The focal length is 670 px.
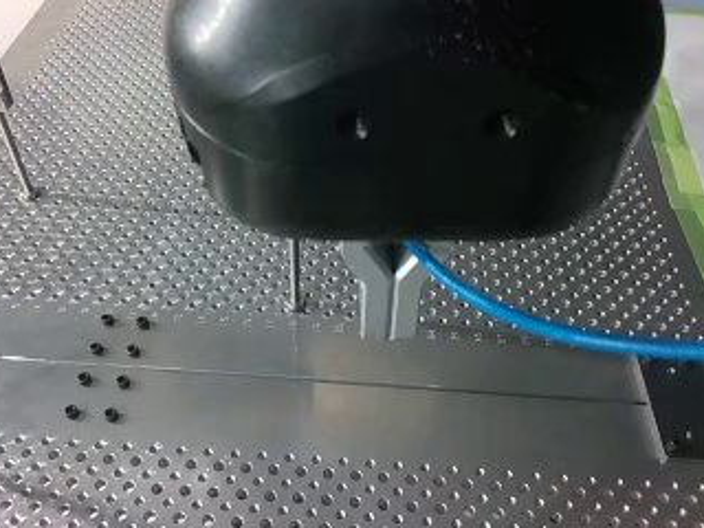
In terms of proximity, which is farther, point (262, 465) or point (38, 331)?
point (38, 331)

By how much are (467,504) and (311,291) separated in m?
0.23

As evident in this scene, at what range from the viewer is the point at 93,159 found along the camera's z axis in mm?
719

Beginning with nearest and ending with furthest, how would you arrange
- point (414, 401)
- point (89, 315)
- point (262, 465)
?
point (262, 465) → point (414, 401) → point (89, 315)

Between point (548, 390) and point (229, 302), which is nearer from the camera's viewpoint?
point (548, 390)

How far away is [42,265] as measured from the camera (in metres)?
0.61

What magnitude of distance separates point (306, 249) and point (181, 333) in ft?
0.48

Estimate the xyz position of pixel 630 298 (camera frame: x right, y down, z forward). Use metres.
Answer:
(0.252, 0.031, 0.614)

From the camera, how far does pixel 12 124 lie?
75.3cm

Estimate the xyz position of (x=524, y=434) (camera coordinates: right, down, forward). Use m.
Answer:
(0.132, 0.130, 0.512)

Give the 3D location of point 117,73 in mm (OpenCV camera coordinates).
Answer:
(-292, -237, 834)

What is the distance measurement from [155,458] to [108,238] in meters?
0.24

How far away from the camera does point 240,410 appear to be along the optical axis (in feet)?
1.69

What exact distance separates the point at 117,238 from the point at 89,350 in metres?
0.13

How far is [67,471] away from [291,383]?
175 millimetres

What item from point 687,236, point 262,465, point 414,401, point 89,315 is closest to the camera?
point 262,465

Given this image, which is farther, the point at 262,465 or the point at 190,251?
the point at 190,251

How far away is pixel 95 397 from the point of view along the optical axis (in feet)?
1.69

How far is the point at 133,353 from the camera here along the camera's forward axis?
544 millimetres

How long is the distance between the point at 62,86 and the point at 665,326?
71.4cm

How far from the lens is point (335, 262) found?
24.79 inches

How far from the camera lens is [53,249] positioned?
0.62 metres

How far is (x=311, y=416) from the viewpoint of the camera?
513 millimetres
